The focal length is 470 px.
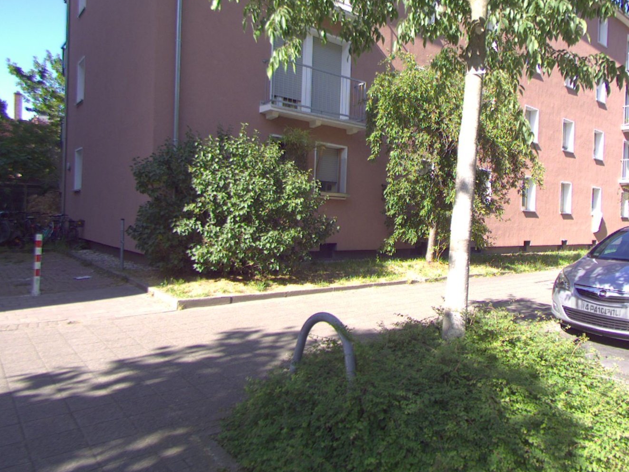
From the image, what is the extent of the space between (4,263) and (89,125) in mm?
5030

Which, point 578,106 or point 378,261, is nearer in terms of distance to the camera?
point 378,261

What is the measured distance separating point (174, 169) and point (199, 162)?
45 cm

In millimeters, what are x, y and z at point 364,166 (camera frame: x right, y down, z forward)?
(1434, -1902, 13328)

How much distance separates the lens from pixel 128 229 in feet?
29.7

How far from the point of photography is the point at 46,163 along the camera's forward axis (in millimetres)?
21982

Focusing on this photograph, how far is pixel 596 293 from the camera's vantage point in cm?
545

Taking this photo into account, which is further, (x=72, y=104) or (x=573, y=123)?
(x=573, y=123)

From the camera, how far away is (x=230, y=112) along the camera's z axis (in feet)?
35.8

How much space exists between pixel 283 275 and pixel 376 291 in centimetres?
198

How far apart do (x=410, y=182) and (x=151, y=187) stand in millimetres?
6351

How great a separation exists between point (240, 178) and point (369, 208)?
5588 mm

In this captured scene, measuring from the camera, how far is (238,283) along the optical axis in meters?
8.48

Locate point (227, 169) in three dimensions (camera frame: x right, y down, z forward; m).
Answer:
(-1.52, -1.12, 8.49)

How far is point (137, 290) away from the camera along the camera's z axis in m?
8.17

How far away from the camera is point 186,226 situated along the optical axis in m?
8.27

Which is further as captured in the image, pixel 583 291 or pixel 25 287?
pixel 25 287

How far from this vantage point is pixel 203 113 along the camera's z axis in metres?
10.5

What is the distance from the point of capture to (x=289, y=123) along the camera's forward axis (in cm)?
1182

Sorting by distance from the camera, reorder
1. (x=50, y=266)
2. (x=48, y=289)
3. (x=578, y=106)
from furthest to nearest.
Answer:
1. (x=578, y=106)
2. (x=50, y=266)
3. (x=48, y=289)

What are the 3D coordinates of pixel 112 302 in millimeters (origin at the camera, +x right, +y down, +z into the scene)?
(-2942, 926, 7299)

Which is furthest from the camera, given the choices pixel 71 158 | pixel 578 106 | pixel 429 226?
pixel 578 106

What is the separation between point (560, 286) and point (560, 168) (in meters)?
16.4
